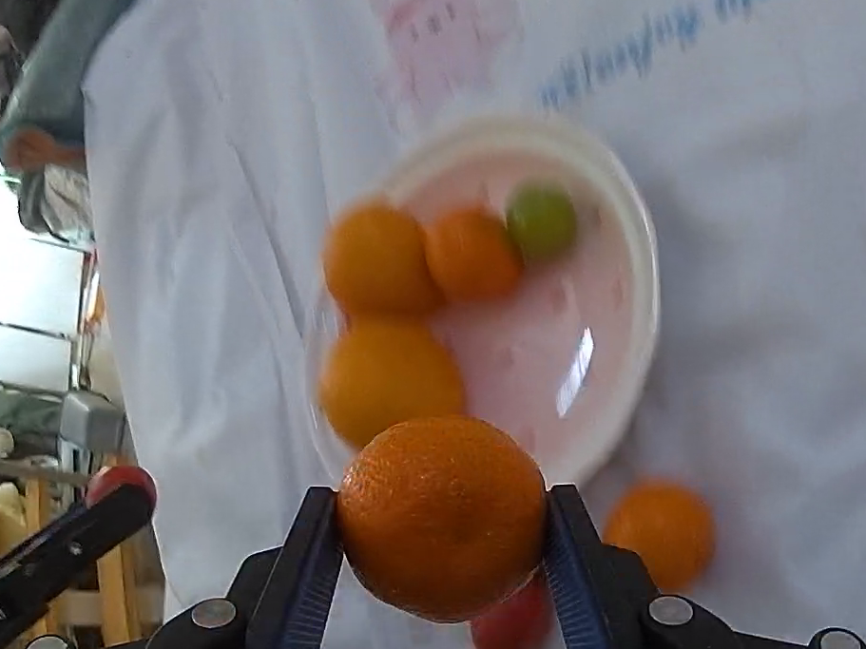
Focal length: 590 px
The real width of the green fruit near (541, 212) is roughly 1.1 inches.
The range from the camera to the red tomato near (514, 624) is 8.2 inches.
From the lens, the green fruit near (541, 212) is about 9.3 inches away.
